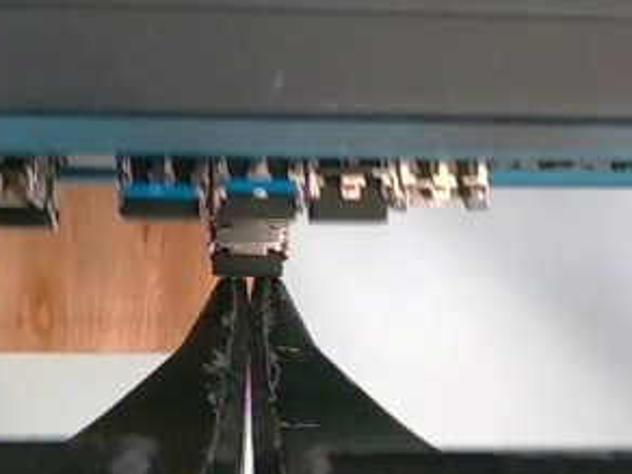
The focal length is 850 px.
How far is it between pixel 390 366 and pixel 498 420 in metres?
0.063

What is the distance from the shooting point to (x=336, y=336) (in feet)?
1.421

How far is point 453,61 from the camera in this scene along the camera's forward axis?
125 millimetres

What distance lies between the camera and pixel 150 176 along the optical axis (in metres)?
0.126

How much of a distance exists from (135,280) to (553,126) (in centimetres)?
31.1

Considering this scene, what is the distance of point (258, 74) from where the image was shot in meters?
0.121

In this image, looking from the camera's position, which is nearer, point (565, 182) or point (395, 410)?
point (565, 182)

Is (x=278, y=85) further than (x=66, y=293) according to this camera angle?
No

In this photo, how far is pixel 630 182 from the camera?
0.170 meters

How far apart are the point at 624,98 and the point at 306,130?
4.8 cm

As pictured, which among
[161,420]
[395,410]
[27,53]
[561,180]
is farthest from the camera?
[395,410]

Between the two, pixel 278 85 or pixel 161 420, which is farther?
pixel 278 85

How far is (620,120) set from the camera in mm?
128

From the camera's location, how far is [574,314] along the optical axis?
1.497 ft

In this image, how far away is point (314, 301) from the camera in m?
0.433

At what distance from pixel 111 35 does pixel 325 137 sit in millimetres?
34

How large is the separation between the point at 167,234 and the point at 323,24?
30.4 centimetres

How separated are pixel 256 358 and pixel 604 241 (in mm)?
392

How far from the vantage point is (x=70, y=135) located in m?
0.117

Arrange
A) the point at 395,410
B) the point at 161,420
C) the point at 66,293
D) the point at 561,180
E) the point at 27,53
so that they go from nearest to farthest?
the point at 161,420, the point at 27,53, the point at 561,180, the point at 66,293, the point at 395,410

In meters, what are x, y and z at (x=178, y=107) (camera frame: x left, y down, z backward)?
(0.020, -0.019, -0.119)

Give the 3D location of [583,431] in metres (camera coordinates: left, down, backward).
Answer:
(-0.137, 0.100, -0.451)

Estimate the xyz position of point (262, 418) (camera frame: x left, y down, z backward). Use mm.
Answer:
(6, 19, -87)
